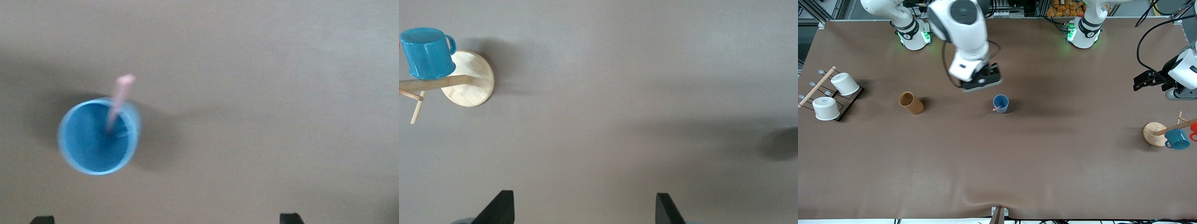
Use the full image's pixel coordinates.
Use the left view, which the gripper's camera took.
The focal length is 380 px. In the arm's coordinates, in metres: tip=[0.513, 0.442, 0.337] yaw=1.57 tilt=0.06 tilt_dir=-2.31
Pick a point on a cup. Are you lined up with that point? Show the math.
Cup: at (99, 138)
Spot straight below the gripper: (194, 106)
Offset right in the image ≈ -0.119 m
Offset up in the image ≈ -0.035 m
Image right, in the arm's axes = (cos(yaw), sin(yaw)) = (cos(1.57), sin(1.57)) = (0.001, 1.000)
Image up, in the arm's axes = (-sin(yaw), cos(yaw)) = (-1.000, 0.001)
Move = offset right × image right + offset up × image up = -0.119 × (0.001, 1.000) + (-0.035) × (-1.000, 0.001) = (0.035, -0.119) m
Target = tip + move = (0.513, 0.442) + (0.035, -0.119) = (0.548, 0.323) m
Distance to move = √(0.035² + (-0.119)²) = 0.124 m
Lined up (within 0.02 m)? 0.124 ≥ 0.02, so no
